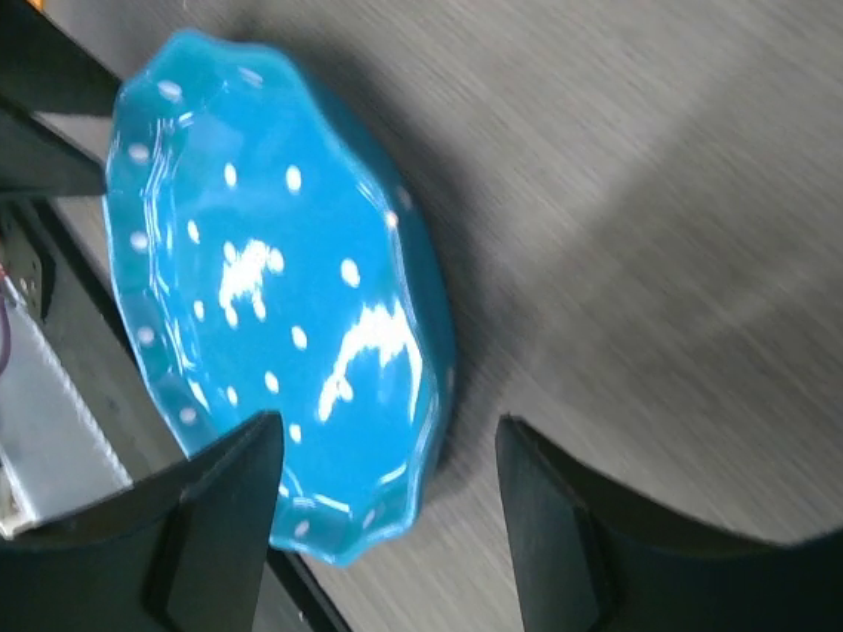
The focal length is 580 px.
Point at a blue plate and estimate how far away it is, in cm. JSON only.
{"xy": [279, 280], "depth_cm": 21.5}
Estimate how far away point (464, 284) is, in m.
0.171
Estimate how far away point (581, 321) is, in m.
0.149
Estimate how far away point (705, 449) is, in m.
0.138
